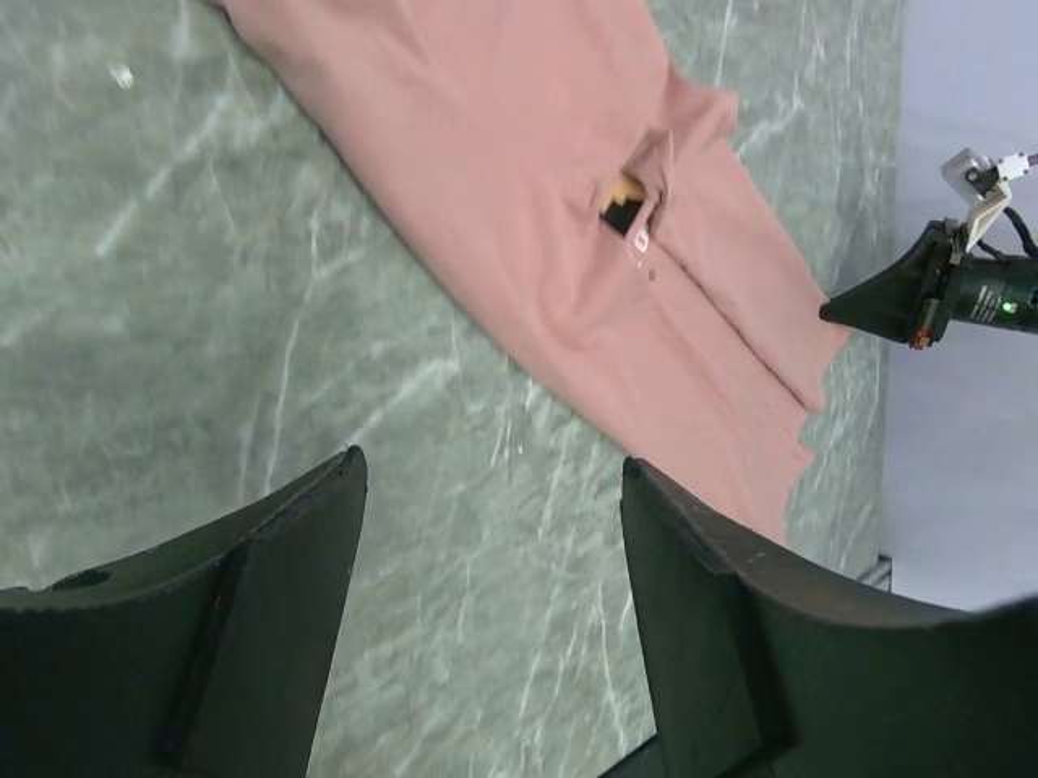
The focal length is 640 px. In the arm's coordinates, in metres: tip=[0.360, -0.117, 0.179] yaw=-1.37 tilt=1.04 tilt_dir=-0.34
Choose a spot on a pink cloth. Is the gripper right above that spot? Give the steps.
Pink cloth: at (488, 120)
Going straight down, the gripper lands at: (253, 418)
Error right in the picture ≈ 0.119 m
Error up in the picture ≈ 0.154 m
Picture right, in the arm's axes = (cos(yaw), sin(yaw)) = (cos(-1.37), sin(-1.37)) = (0.199, -0.980)
Picture up, in the arm's axes = (-sin(yaw), cos(yaw)) = (0.980, 0.199)
Move = error right × picture right + error up × picture up = 0.119 × (0.199, -0.980) + 0.154 × (0.980, 0.199) = (0.175, -0.086) m
Target = tip + move = (0.360, -0.117) + (0.175, -0.086) = (0.535, -0.203) m
Length of the move = √(0.175² + (-0.086)²) = 0.195 m
Lined up (within 0.02 m)? 0.195 ≥ 0.02, so no
